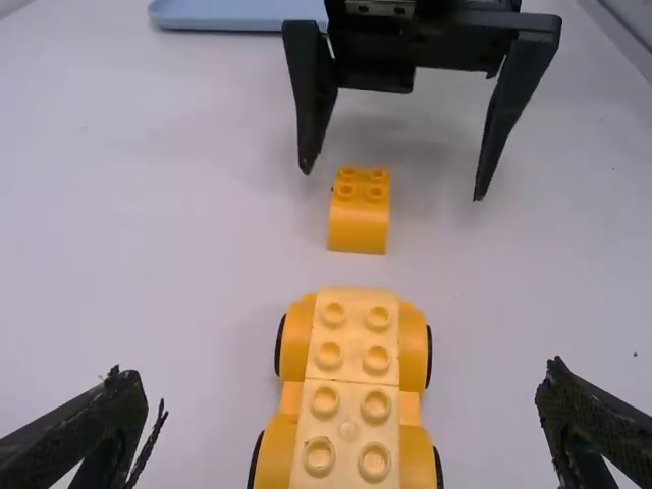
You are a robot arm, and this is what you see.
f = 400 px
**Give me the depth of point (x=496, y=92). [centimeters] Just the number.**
19.7

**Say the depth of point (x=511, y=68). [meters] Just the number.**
0.191

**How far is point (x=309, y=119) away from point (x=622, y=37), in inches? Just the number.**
15.6

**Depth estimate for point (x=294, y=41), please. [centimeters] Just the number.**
21.0

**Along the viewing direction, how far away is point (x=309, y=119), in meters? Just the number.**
0.220

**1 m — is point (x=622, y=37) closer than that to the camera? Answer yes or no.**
yes

